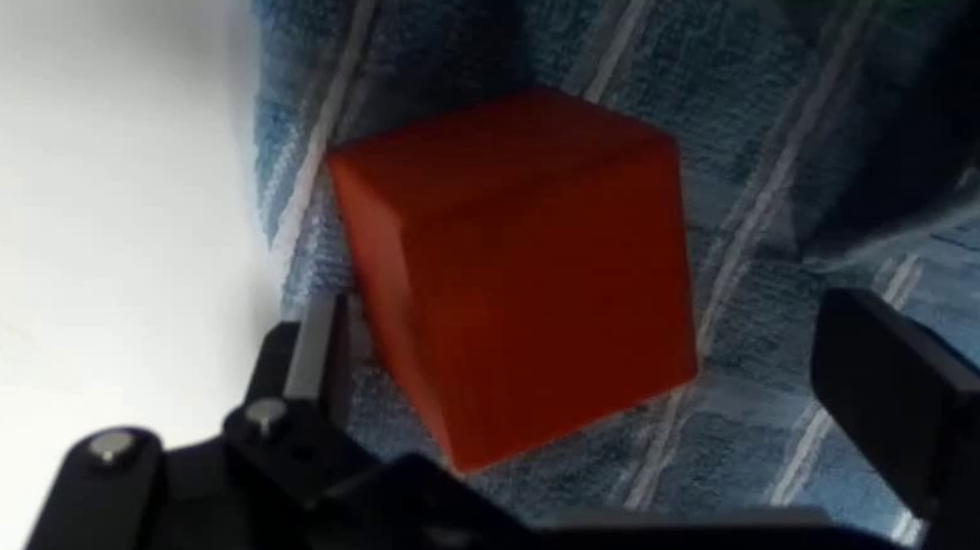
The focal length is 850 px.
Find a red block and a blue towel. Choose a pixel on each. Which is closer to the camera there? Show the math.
Red block: at (513, 200), depth ~ 13.5 cm
Blue towel: at (951, 146), depth ~ 22.1 cm
Depths: 13.5 < 22.1
Closer to the camera: red block
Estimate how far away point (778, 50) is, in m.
0.199
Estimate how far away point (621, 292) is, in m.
0.145
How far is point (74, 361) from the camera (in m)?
0.178
